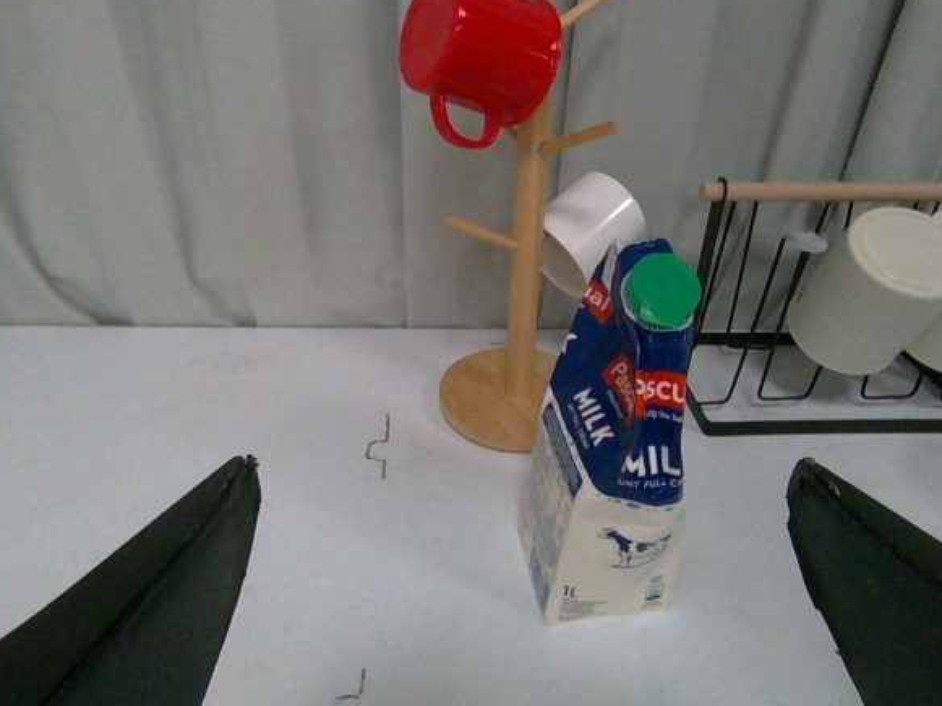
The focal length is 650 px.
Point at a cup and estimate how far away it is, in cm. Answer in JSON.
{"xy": [479, 49], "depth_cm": 33.0}
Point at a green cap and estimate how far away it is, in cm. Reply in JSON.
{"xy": [663, 288], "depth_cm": 26.5}
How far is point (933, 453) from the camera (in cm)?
47.8
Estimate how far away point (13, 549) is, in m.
0.40
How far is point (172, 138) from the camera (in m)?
0.49
